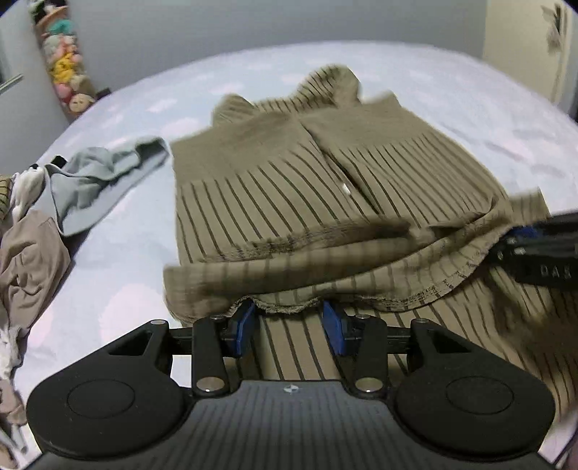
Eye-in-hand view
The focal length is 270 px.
What's the z-distance of the spot at (171, 185) from the camera in metres? Digits only.
0.274
What's the distance to the spot at (352, 235) from the camera position in metres? Digits only.
0.149
Is the spot at (417, 344) more distant from the camera than 0.05 meters? Write 1 for yes and 0 for no.
1
What's the distance to the spot at (173, 286) from the camera position in metres? Digits only.
0.141
Distance of the spot at (157, 120) relative to the spot at (69, 244) in metres? Digits only.
0.289
